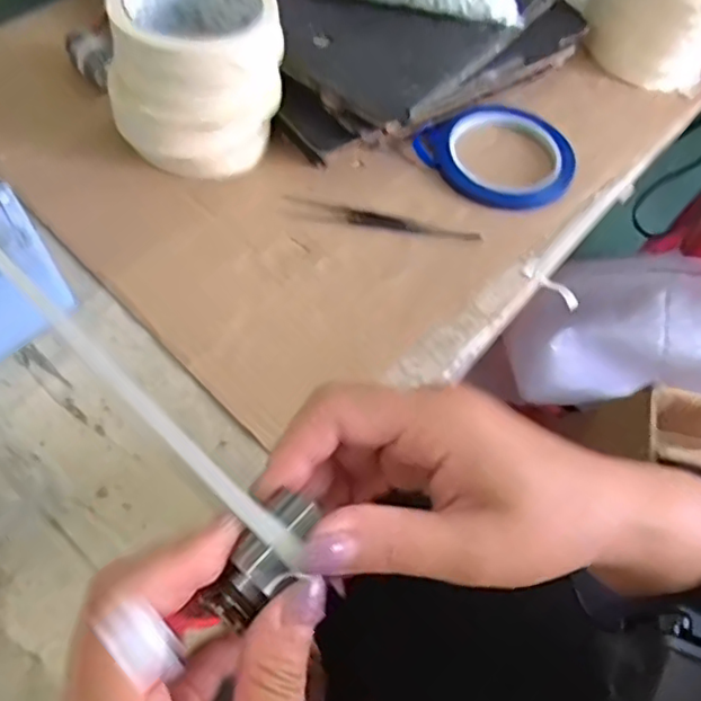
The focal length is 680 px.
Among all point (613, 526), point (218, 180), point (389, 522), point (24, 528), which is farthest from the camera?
point (218, 180)

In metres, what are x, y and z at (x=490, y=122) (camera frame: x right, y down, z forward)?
(0.105, -0.171, 0.507)

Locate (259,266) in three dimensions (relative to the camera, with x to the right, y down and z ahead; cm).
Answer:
(-5.8, -5.3, 43.1)

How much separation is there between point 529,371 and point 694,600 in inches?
29.77

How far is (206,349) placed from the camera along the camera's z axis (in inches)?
15.43

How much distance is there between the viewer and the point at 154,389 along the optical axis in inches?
15.06

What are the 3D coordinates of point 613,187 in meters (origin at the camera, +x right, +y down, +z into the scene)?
(0.195, -0.121, 0.502)

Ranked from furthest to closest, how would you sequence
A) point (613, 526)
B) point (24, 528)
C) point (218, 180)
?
point (218, 180) → point (24, 528) → point (613, 526)

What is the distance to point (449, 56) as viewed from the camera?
0.47 meters

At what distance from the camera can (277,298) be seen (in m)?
0.42

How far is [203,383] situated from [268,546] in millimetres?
190

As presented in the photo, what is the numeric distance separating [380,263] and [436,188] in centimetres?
8.2

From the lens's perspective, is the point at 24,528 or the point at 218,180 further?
the point at 218,180

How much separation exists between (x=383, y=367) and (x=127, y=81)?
0.23m

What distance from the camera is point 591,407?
1.01 m

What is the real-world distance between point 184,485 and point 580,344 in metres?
0.75

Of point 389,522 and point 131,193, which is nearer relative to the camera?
point 389,522

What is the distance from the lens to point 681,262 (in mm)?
929

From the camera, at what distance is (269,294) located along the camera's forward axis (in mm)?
419

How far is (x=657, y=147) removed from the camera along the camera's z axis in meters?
0.53

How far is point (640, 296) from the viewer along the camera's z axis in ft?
3.16

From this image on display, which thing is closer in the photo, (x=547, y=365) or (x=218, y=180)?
(x=218, y=180)

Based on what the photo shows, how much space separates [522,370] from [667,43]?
0.55m
